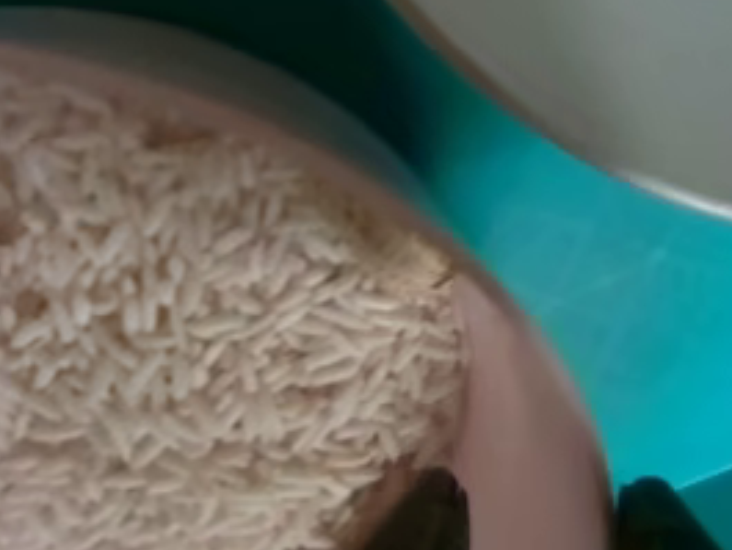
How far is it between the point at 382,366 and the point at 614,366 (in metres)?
0.04

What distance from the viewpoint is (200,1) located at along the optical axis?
112 mm

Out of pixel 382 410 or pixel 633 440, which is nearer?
pixel 382 410

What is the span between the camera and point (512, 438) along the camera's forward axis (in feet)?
0.38

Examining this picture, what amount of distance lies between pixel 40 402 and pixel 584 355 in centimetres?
7.7

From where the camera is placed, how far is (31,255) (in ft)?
0.39

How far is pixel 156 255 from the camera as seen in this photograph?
0.12 meters

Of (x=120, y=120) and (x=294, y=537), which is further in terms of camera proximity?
(x=294, y=537)

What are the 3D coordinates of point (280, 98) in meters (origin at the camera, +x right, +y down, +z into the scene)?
(-0.009, -0.020, 0.105)

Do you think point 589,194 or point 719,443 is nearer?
point 589,194

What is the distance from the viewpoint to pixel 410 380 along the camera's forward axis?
4.93 inches

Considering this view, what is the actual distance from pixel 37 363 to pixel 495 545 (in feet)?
0.21

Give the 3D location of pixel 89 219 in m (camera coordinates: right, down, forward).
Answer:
(-0.033, -0.007, 0.118)

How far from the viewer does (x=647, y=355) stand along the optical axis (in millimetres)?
141

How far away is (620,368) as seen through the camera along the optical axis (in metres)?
0.14

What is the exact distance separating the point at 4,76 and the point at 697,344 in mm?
104

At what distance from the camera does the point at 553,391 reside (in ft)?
0.34

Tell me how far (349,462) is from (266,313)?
0.02 meters

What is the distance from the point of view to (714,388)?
14.5 cm

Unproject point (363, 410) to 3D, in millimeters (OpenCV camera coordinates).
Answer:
(0, 18, 127)
